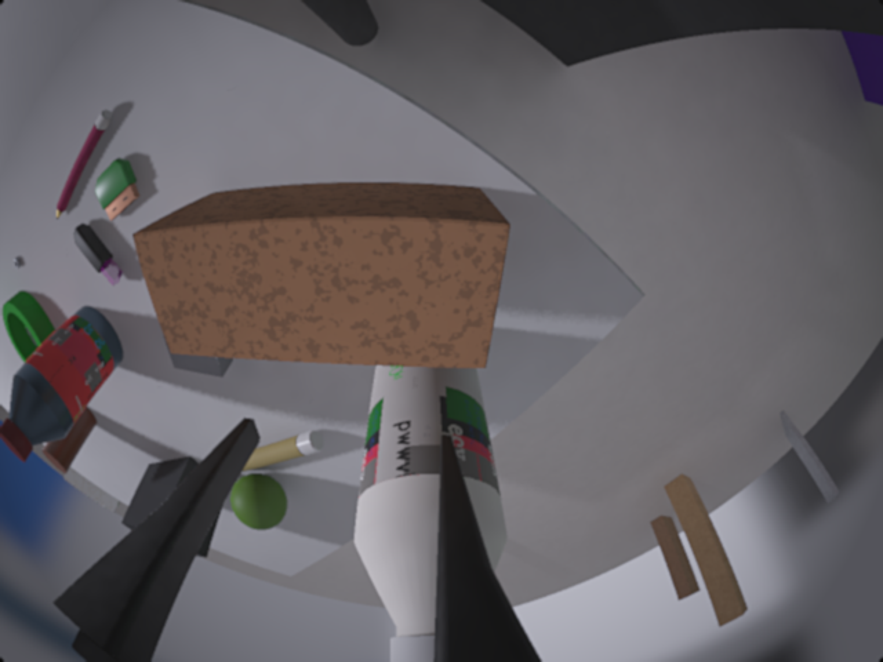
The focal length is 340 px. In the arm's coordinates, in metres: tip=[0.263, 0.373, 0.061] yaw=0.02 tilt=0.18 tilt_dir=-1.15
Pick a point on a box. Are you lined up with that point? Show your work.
Box: at (330, 273)
Spot straight below the gripper: (375, 288)
Error right in the image ≈ -0.003 m
Error up in the image ≈ 0.040 m
Image right, in the arm's axes = (cos(yaw), sin(yaw)) = (cos(0.02), sin(0.02)) = (1.000, 0.020)
Image up, in the arm's axes = (-sin(yaw), cos(yaw)) = (-0.020, 1.000)
Move = error right · image right + error up · image up = -0.003 · (1.000, 0.020) + 0.040 · (-0.020, 1.000) = (-0.004, 0.040) m
New position = tip + move = (0.263, 0.373) + (-0.004, 0.040) = (0.259, 0.413) m
Distance to move = √((-0.004)² + 0.040²) = 0.040 m
Lined up (within 0.02 m)? 0.040 ≥ 0.02, so no
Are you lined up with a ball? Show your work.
Ball: at (258, 501)
Spot straight below the gripper: (375, 288)
Error right in the image ≈ -0.123 m
Error up in the image ≈ -0.179 m
Image right, in the arm's axes = (cos(yaw), sin(yaw)) = (cos(0.02), sin(0.02)) = (1.000, 0.020)
Image up, in the arm's axes = (-sin(yaw), cos(yaw)) = (-0.020, 1.000)
Move = error right · image right + error up · image up = -0.123 · (1.000, 0.020) + (-0.179) · (-0.020, 1.000) = (-0.119, -0.181) m
New position = tip + move = (0.263, 0.373) + (-0.119, -0.181) = (0.144, 0.192) m
Distance to move = √((-0.119)² + (-0.181)²) = 0.217 m
Lined up (within 0.02 m)? 0.217 ≥ 0.02, so no
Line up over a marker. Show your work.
Marker: at (286, 450)
Spot straight below the gripper: (375, 288)
Error right in the image ≈ -0.084 m
Error up in the image ≈ -0.128 m
Image right, in the arm's axes = (cos(yaw), sin(yaw)) = (cos(0.02), sin(0.02)) = (1.000, 0.020)
Image up, in the arm's axes = (-sin(yaw), cos(yaw)) = (-0.020, 1.000)
Move = error right · image right + error up · image up = -0.084 · (1.000, 0.020) + (-0.128) · (-0.020, 1.000) = (-0.081, -0.130) m
New position = tip + move = (0.263, 0.373) + (-0.081, -0.130) = (0.182, 0.243) m
Distance to move = √((-0.081)² + (-0.130)²) = 0.153 m
Lined up before the move (within 0.02 m)? 0.153 ≥ 0.02, so no
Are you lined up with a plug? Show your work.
Plug: at (116, 188)
Spot straight below the gripper: (375, 288)
Error right in the image ≈ -0.155 m
Error up in the image ≈ 0.081 m
Image right, in the arm's axes = (cos(yaw), sin(yaw)) = (cos(0.02), sin(0.02)) = (1.000, 0.020)
Image up, in the arm's axes = (-sin(yaw), cos(yaw)) = (-0.020, 1.000)
Move = error right · image right + error up · image up = -0.155 · (1.000, 0.020) + 0.081 · (-0.020, 1.000) = (-0.157, 0.078) m
New position = tip + move = (0.263, 0.373) + (-0.157, 0.078) = (0.106, 0.451) m
Distance to move = √((-0.157)² + 0.078²) = 0.175 m
Lined up (within 0.02 m)? 0.175 ≥ 0.02, so no
